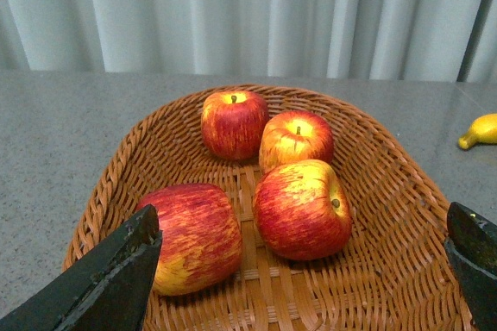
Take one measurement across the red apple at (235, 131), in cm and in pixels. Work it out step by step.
Real size ≈ 6.8 cm
Edges: (235, 91), (235, 159)
Size in pixels = 159 − 91 = 68 px
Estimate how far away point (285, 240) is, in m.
0.225
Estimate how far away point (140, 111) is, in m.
0.482
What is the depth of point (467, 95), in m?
0.577
